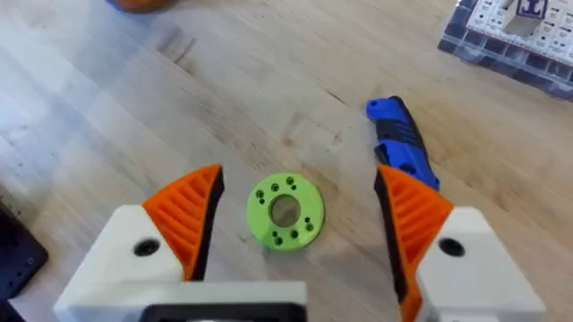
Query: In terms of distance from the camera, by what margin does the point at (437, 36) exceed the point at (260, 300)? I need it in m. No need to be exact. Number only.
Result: 0.33
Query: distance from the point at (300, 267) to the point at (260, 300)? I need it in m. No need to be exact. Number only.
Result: 0.31
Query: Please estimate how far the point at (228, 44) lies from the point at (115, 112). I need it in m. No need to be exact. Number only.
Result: 0.18
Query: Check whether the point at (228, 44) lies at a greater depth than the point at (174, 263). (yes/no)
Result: Yes
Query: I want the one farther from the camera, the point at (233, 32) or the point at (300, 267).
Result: point at (233, 32)
